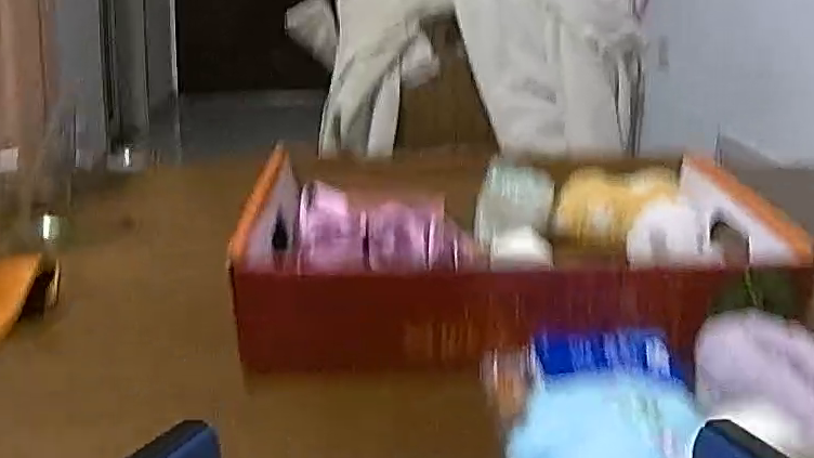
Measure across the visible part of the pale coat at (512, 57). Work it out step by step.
Physical size: about 57.5 cm
Edge pixels: (314, 57), (643, 57)
Apparent size = 643 - 314 = 329 px
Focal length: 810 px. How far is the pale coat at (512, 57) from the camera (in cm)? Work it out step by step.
Distance = focal length * physical size / apparent size = 810 * 57.5 / 329 = 141.6 cm
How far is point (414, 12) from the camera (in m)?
1.326
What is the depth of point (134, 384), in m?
0.415
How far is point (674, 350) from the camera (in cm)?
44.2
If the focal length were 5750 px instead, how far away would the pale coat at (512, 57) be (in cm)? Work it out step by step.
Distance = focal length * physical size / apparent size = 5750 * 57.5 / 329 = 1004.9 cm
